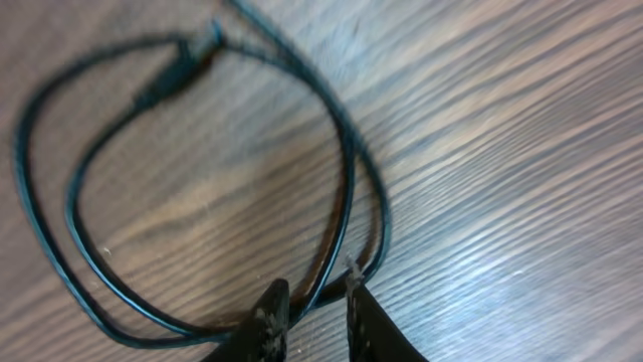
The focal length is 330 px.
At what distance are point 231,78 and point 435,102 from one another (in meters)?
0.089

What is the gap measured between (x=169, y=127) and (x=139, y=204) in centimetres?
4.0

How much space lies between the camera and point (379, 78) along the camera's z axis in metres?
0.140

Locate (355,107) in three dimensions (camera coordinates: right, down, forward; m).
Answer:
(0.014, -0.032, 0.142)

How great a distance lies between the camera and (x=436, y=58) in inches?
5.41

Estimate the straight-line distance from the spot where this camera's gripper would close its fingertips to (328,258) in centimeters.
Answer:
5.7

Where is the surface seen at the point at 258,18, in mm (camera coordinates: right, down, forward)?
(-27, -69, 137)

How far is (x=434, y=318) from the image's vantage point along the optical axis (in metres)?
0.157

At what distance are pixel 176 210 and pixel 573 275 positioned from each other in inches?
7.40

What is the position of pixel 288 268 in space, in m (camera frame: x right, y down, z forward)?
(-0.016, 0.041, 0.155)

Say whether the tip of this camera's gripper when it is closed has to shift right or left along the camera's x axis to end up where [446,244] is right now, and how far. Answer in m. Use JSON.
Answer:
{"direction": "right", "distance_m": 0.058}

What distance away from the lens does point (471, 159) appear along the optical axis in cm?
14.4

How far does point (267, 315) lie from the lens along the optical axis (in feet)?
0.233

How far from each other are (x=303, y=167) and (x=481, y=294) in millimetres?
103

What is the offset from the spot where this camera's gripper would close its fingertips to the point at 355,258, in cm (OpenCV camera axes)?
(1.6, 0.2, 5.8)

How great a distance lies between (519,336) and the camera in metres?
0.157

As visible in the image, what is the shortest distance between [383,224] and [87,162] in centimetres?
14.0

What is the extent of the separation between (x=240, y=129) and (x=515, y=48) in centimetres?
12.2

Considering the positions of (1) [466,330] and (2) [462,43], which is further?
(1) [466,330]

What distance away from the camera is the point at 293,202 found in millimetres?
150

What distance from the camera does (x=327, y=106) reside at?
5.60 inches

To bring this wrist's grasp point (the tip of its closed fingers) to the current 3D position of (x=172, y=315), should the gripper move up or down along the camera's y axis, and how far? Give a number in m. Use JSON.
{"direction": "down", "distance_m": 0.033}

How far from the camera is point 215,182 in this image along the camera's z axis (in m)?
0.150
